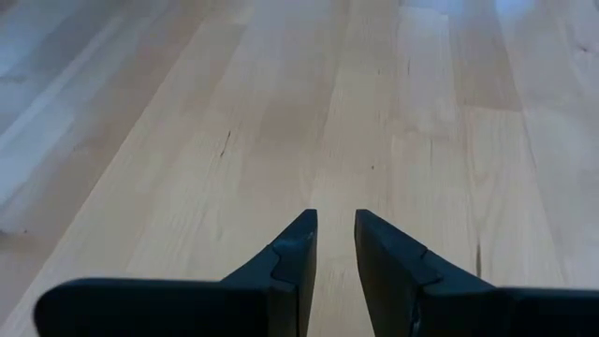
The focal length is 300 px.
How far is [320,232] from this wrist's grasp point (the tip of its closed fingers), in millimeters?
68

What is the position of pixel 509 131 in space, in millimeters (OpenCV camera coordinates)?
(147, -28, 213)

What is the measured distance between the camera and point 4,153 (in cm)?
21.0

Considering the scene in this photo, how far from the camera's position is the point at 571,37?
0.878ft

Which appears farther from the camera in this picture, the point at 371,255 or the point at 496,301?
the point at 371,255

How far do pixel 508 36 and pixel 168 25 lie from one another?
1.038ft

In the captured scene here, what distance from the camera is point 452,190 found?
0.189 m

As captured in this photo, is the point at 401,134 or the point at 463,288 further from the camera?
the point at 401,134

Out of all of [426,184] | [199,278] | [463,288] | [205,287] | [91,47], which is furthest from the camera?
[91,47]

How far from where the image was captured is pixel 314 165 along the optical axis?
201 millimetres

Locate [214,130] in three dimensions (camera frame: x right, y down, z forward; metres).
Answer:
(-0.063, -0.029, 0.218)

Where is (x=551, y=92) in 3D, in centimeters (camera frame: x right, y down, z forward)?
(19.4, -6.2, 23.3)

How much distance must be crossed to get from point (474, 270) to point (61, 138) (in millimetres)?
283

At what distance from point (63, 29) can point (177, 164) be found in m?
0.213

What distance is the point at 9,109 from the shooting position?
232 mm

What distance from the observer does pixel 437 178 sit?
19.4 cm

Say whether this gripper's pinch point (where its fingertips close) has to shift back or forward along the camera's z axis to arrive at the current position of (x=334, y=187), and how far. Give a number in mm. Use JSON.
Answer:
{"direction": "forward", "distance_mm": 82}

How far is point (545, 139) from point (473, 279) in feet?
0.670

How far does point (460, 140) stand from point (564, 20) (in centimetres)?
19.6

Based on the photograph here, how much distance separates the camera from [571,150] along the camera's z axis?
204 millimetres

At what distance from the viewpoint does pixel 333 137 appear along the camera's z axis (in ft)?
0.699

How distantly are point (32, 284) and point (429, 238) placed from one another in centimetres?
22.1

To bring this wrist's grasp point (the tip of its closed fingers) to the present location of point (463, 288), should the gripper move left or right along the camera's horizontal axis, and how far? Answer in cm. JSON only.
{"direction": "right", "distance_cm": 2.1}

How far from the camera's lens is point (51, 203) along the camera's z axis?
0.619ft

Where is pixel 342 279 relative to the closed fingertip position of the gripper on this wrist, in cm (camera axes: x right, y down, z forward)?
(1.1, 3.9, 5.2)

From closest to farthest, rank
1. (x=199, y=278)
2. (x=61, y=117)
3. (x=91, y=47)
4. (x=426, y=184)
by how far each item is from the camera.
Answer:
(x=199, y=278) < (x=426, y=184) < (x=61, y=117) < (x=91, y=47)

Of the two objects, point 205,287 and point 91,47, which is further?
point 91,47
